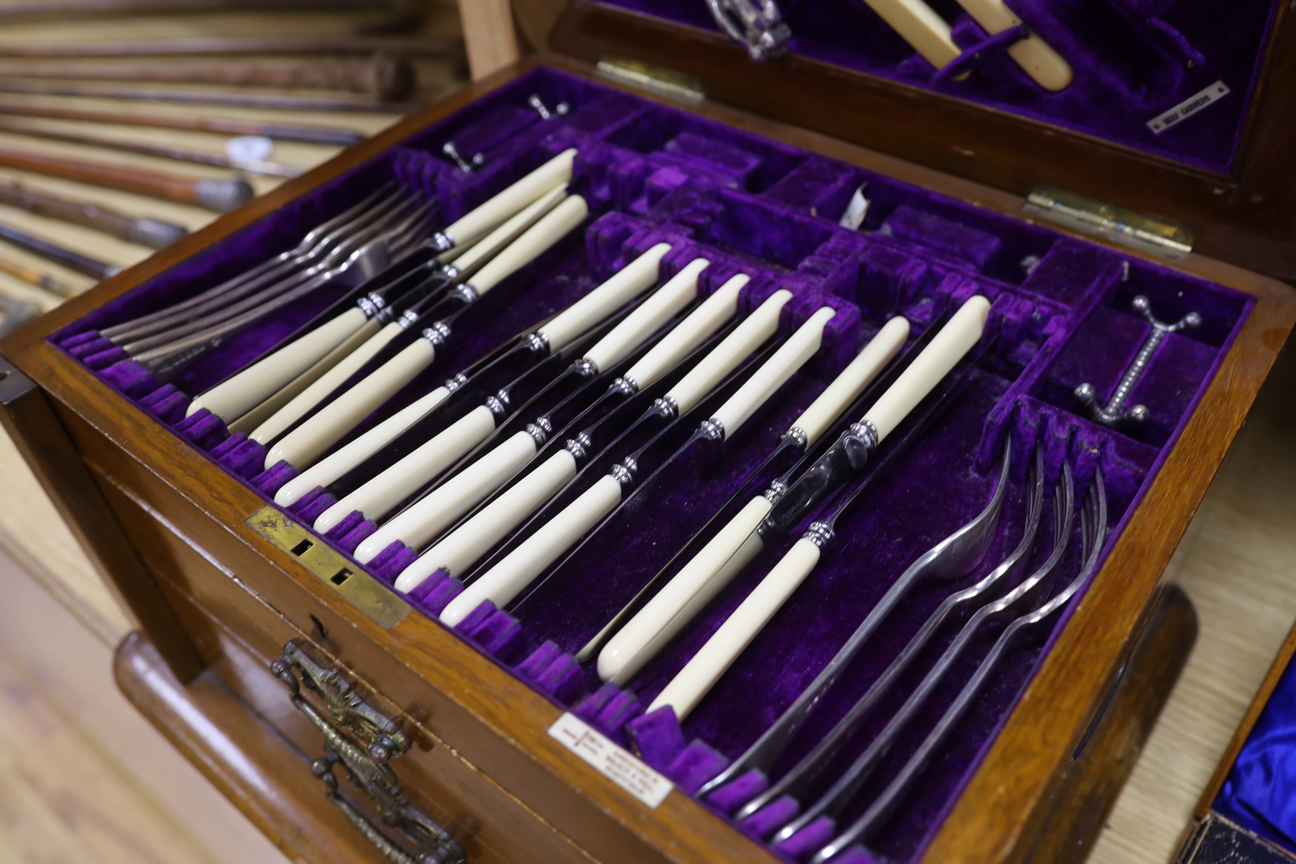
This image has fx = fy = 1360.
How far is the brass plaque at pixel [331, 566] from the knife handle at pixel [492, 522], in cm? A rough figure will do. ~6 cm
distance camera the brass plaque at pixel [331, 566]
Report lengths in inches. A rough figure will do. ~19 in
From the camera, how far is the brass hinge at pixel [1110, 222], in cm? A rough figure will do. ~60 cm
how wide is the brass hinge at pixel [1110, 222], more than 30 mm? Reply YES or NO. NO
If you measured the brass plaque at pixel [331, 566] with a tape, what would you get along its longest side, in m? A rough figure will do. ~0.06 m
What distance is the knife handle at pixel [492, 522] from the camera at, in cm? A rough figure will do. ~50 cm
